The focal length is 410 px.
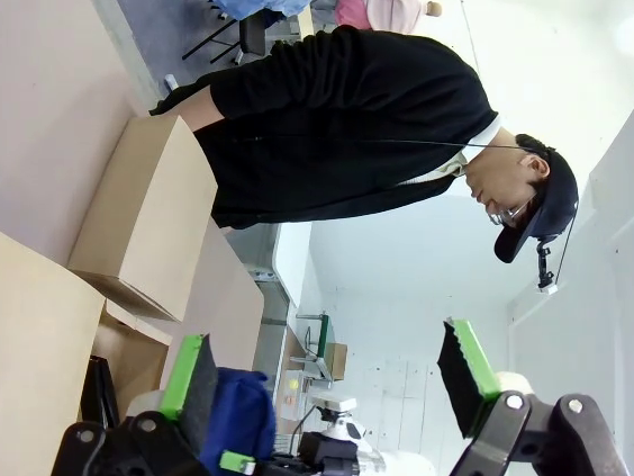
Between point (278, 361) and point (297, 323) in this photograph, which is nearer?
point (278, 361)

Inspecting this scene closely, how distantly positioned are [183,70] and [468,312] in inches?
135.21

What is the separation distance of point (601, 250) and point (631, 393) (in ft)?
3.594

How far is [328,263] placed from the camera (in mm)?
3888

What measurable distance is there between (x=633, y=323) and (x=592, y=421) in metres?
2.630

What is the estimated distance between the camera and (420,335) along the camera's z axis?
12.732ft

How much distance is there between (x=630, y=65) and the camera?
97.89 inches

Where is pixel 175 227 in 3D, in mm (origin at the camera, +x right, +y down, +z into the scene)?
(-194, -14, 539)

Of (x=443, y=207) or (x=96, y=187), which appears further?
(x=443, y=207)

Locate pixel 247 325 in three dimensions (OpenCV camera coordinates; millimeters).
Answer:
(-201, 256, 1159)

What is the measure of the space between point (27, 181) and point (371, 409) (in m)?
3.731

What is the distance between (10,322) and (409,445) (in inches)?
147.82

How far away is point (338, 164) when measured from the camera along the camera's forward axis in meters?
0.735

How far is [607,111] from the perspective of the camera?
2.574 metres

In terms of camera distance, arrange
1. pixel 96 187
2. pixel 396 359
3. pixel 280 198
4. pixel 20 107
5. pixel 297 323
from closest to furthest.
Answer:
pixel 20 107 < pixel 96 187 < pixel 280 198 < pixel 297 323 < pixel 396 359

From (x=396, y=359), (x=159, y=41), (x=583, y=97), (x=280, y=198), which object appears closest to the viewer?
(x=280, y=198)

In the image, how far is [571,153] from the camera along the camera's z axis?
8.686 ft

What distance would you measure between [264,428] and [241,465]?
0.180ft

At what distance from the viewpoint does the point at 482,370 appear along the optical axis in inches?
4.24

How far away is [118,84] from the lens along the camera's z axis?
49.6cm

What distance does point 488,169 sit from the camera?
2.382 ft

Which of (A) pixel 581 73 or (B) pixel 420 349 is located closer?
(A) pixel 581 73

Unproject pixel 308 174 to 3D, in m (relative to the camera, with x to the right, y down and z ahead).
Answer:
(-0.016, -0.118, 0.759)
